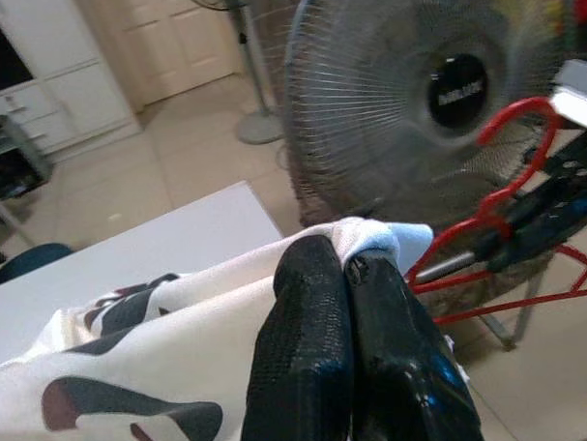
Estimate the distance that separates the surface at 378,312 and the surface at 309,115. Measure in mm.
~520 mm
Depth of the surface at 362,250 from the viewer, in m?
~0.082 m
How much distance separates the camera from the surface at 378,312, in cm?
~6.5 cm
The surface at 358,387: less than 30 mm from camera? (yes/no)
no
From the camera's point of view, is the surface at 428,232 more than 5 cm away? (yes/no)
yes
